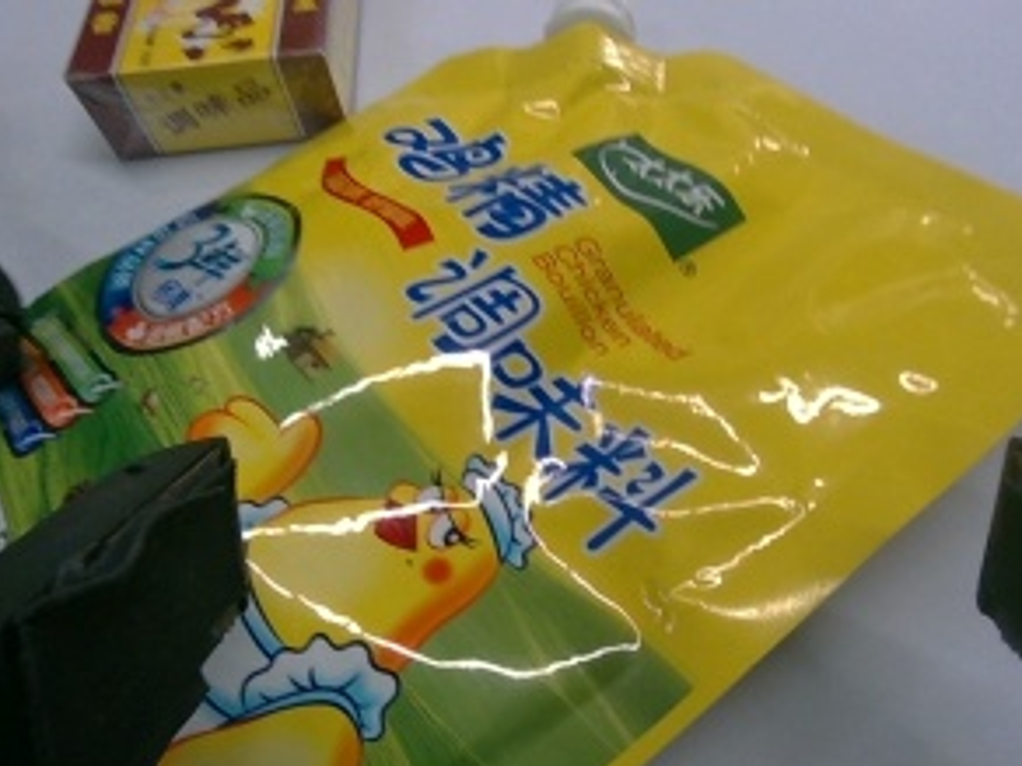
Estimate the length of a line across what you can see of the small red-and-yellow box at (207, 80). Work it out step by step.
Actual span ≈ 6.3 cm
Opposite edges: (68, 80), (351, 80)
Span in the image = 351 − 68 = 283 px
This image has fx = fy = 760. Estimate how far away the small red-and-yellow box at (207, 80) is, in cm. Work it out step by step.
Depth = focal length × actual span ÷ span in the image = 760 × 6.3 ÷ 283 = 16.9 cm
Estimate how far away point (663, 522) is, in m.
0.121
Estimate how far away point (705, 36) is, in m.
0.202
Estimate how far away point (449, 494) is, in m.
0.120
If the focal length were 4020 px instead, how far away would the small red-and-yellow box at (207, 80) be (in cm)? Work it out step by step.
Depth = focal length × actual span ÷ span in the image = 4020 × 6.3 ÷ 283 = 89.5 cm
